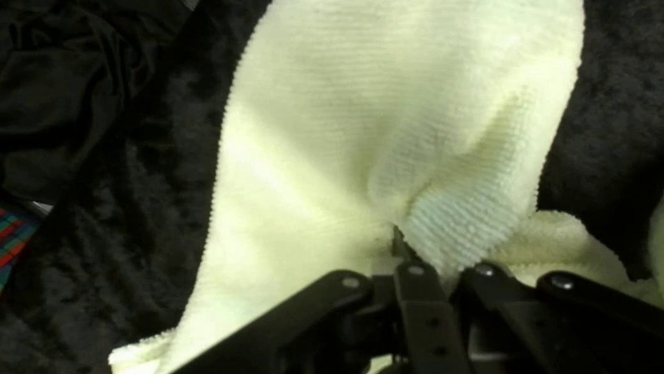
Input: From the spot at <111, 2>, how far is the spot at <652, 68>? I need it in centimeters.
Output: about 105.3 cm
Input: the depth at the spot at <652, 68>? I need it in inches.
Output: about 6.3 in
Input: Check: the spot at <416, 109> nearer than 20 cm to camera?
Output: yes
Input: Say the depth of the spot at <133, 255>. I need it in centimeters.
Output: about 18.5 cm
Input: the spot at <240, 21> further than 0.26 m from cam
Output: no
